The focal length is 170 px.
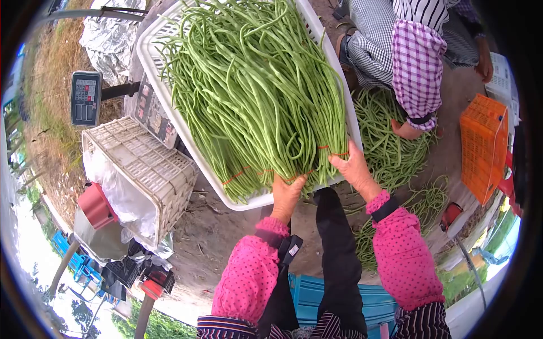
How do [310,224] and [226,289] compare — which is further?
[310,224]

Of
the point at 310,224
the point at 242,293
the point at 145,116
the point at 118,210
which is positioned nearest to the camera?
the point at 242,293

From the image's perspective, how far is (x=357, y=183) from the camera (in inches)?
12.05

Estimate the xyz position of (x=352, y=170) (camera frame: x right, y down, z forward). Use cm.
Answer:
(18.4, 1.0, 31.6)

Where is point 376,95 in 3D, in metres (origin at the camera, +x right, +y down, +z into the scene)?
(0.430, -0.260, 0.505)

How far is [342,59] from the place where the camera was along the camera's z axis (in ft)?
1.64

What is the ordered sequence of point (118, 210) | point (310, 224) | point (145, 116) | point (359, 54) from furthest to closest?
point (310, 224)
point (145, 116)
point (118, 210)
point (359, 54)

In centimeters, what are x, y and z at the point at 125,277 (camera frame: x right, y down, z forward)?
(-119.2, 98.7, 91.7)

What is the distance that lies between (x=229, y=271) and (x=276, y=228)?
12.9 centimetres

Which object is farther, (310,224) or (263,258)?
(310,224)

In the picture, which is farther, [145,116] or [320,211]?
[145,116]

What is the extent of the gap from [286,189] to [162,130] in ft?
1.99

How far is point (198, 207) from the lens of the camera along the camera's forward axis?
1007 mm

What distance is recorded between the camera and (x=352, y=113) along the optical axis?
346 mm

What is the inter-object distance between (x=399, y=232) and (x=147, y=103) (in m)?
0.97

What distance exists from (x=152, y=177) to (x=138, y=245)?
4.565ft

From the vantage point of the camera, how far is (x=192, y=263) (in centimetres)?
138.0

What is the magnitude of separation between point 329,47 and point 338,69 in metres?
0.05

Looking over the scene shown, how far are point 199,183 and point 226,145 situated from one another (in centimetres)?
53.9

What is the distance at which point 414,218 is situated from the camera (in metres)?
0.22

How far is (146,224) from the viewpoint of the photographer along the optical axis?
639mm

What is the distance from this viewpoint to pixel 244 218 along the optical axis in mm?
983

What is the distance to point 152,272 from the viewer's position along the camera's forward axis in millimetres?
1622
